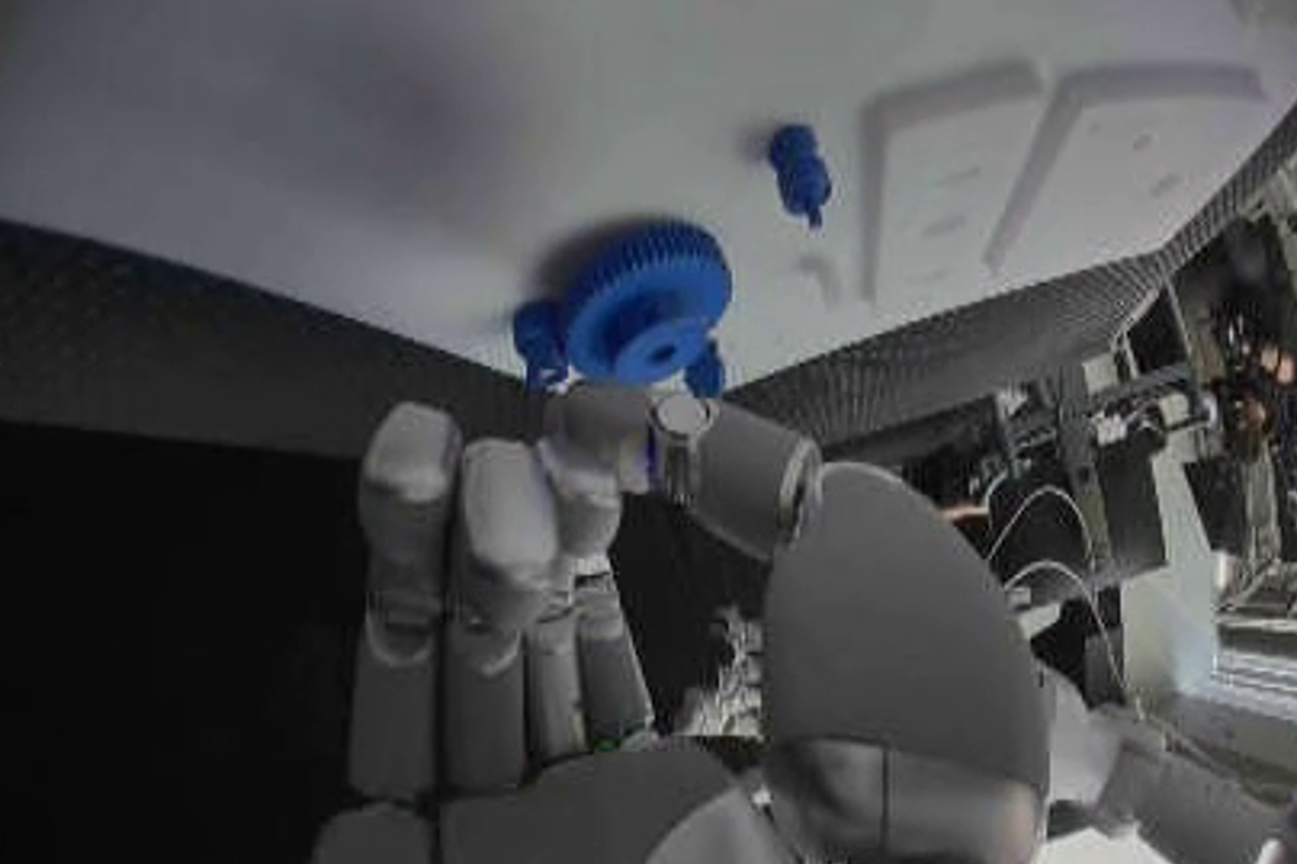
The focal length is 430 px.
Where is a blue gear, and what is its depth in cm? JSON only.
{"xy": [646, 309], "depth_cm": 12.9}
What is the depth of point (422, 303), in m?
0.125
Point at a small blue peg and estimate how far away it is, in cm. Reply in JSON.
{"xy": [800, 168], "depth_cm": 9.3}
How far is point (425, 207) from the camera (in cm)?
9.1
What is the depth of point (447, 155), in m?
0.080
